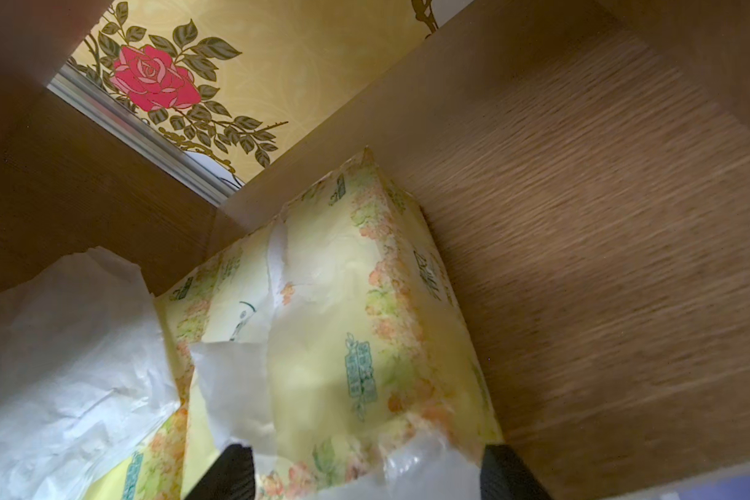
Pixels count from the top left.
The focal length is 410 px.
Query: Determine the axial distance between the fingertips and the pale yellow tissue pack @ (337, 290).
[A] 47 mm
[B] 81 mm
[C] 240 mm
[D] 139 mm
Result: A
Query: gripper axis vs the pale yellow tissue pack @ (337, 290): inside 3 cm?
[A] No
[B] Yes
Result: B
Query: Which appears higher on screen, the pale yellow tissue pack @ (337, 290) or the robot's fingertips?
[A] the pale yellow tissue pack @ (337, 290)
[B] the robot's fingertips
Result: A
